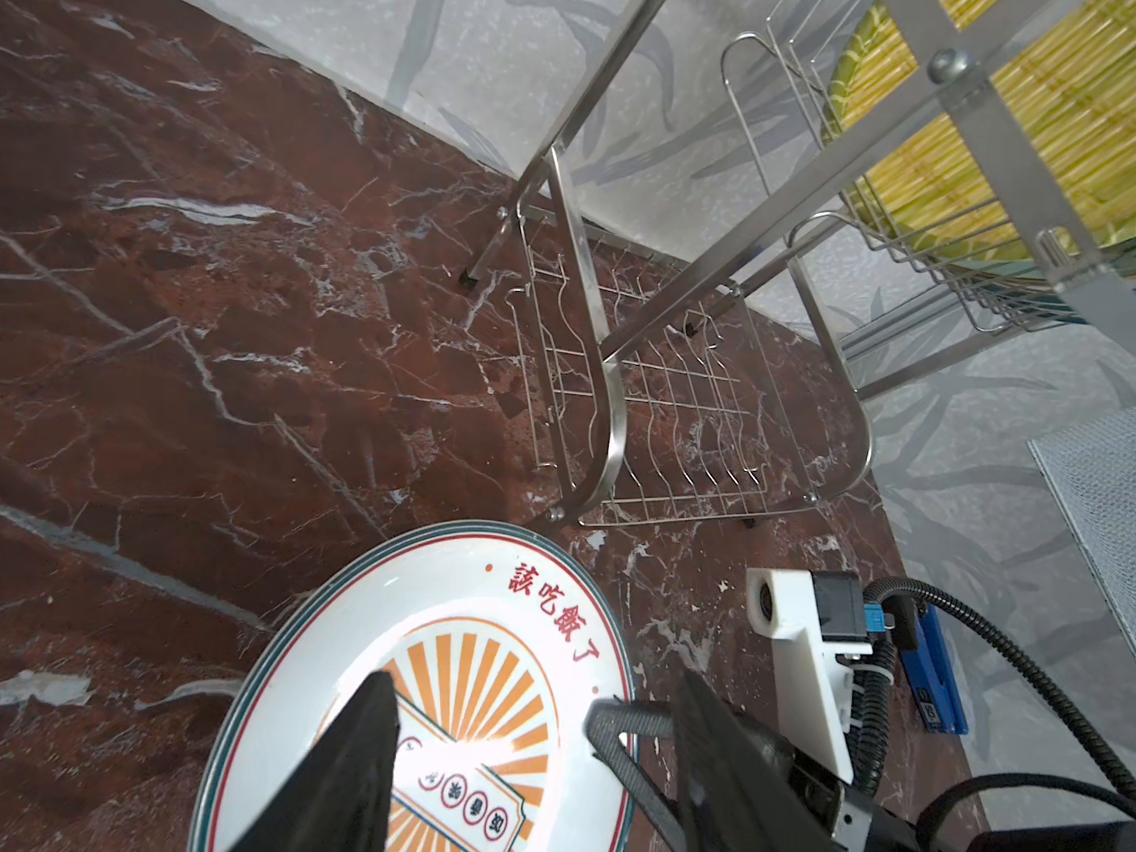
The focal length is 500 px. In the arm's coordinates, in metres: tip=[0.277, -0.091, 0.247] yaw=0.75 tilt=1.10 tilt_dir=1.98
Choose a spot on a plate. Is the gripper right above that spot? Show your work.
Plate: pixel (468, 609)
Going straight down, the gripper lands at: (292, 725)
Gap right in the image ≈ 0.042 m
Gap up in the image ≈ 0.040 m
Image right, in the arm's axes = (cos(yaw), sin(yaw)) = (cos(0.75), sin(0.75)) = (0.732, 0.682)
Image up, in the arm's axes = (-sin(yaw), cos(yaw)) = (-0.682, 0.732)
Move = gap right · image right + gap up · image up = 0.042 · (0.732, 0.682) + 0.040 · (-0.682, 0.732) = (0.003, 0.058) m
Goal = tip + move = (0.277, -0.091) + (0.003, 0.058) = (0.280, -0.033) m
Length of the move = √(0.003² + 0.058²) = 0.058 m
Lined up (within 0.02 m)? 0.058 ≥ 0.02, so no
